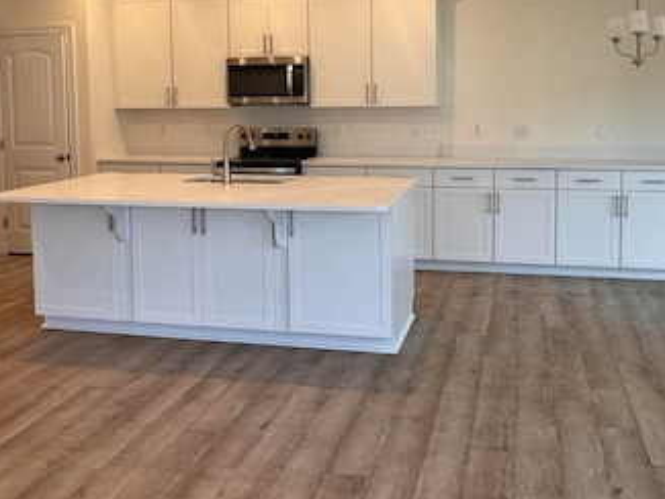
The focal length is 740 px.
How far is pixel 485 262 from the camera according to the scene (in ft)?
19.2

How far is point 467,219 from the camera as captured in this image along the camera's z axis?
19.0ft

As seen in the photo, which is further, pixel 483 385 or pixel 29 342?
pixel 29 342

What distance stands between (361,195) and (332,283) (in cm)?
51

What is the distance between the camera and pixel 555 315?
15.7ft

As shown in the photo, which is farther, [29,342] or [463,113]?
[463,113]

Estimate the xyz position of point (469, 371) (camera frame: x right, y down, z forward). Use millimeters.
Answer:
(704, 610, 3865)

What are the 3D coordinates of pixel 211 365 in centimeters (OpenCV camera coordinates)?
(-64, 60, 401)

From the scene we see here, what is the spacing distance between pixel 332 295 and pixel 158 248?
1.05 meters

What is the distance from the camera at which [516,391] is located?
11.8ft

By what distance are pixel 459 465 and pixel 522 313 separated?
81.8 inches

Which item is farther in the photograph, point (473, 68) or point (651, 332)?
point (473, 68)

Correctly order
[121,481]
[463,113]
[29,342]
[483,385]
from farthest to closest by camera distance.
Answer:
[463,113]
[29,342]
[483,385]
[121,481]

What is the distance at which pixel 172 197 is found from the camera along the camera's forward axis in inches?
157

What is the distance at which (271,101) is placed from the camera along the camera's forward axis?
20.3 feet

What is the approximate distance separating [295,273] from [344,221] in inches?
15.9

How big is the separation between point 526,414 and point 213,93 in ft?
13.7

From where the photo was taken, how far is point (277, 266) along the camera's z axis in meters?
4.10

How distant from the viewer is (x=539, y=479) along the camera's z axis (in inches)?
111

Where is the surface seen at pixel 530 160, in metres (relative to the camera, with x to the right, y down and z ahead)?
(1.62, -0.73, 5.92)

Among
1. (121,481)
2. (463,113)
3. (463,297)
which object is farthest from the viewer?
(463,113)

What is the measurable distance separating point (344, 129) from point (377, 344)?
2.83 m

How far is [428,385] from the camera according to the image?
3.69 meters
